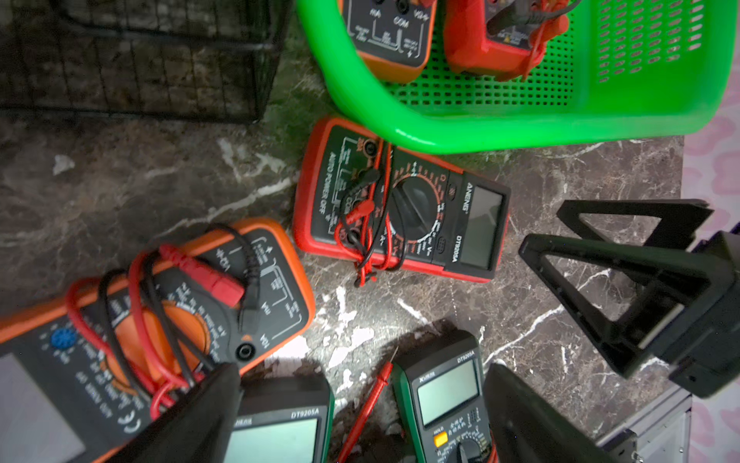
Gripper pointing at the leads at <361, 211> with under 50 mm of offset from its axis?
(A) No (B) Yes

(B) Yes

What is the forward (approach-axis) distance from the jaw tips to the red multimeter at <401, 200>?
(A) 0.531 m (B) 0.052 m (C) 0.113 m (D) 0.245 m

(C) 0.113 m

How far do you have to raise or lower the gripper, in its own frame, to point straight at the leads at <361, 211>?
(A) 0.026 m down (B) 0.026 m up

(B) 0.026 m up

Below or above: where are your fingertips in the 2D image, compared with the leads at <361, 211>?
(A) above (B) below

(B) below

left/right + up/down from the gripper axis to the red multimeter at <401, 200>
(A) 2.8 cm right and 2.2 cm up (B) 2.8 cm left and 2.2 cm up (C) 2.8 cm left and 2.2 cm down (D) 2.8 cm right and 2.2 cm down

(A) 2.8 cm right and 2.2 cm up

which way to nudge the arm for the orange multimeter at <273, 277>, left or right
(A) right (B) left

(B) left

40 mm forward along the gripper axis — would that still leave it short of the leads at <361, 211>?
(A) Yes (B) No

(A) Yes

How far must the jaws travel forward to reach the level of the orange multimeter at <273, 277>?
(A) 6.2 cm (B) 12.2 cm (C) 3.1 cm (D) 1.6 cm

(A) 6.2 cm

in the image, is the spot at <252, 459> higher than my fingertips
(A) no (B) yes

(A) no

